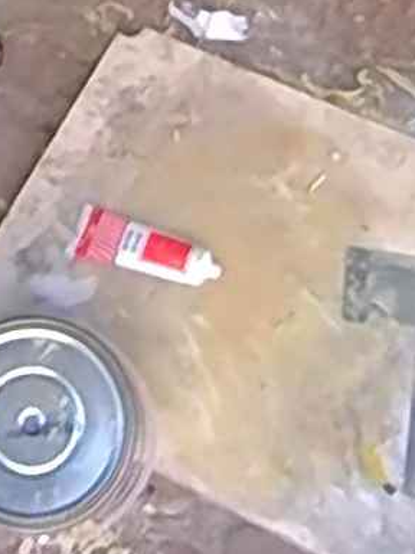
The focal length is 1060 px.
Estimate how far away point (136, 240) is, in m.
0.973
